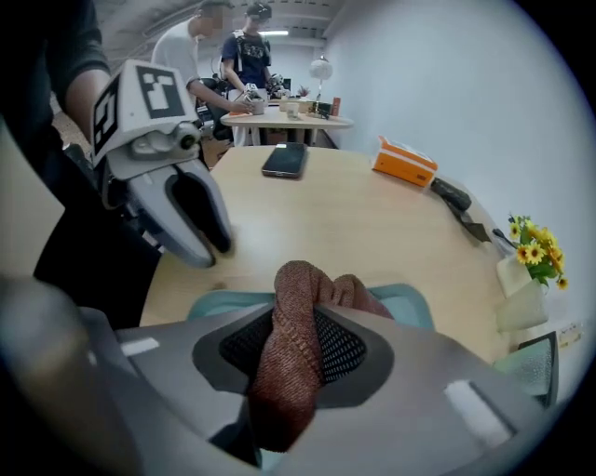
[INFO] closer to viewer the spot at [403, 206] vs the spot at [311, 160]: spot at [403, 206]
[INFO] distance the spot at [335, 325] to the spot at [204, 185] (meters): 0.18
[INFO] nearer of the spot at [345, 162] and the spot at [335, 325]: spot at [335, 325]
